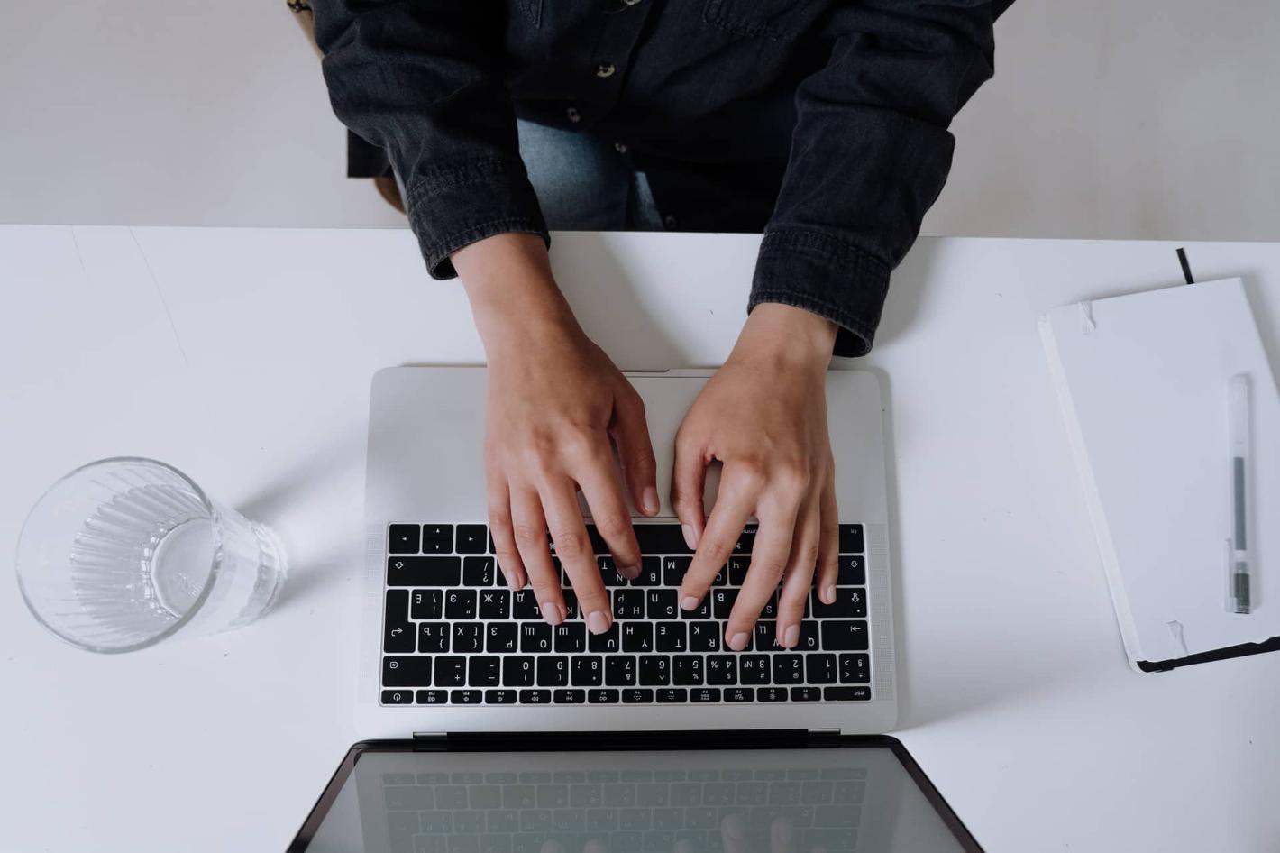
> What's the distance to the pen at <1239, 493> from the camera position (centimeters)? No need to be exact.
55 cm
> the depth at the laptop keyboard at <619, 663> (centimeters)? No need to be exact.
52 cm
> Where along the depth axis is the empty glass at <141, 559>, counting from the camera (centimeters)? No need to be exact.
53 cm
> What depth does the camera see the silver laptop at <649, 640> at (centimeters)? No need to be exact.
52 cm
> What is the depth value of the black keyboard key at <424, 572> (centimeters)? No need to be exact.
53 cm
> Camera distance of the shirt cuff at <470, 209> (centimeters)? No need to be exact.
55 cm
